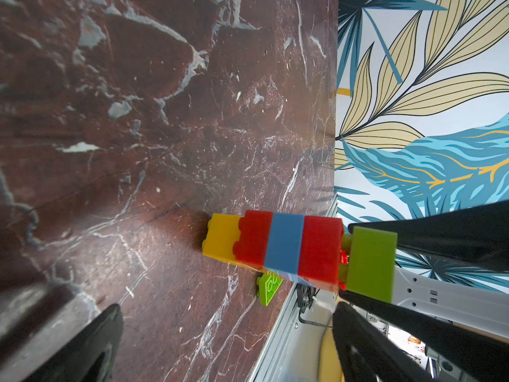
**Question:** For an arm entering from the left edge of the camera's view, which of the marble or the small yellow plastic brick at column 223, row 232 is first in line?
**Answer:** the marble

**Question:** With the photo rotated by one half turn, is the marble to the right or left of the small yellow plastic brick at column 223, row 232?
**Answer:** right

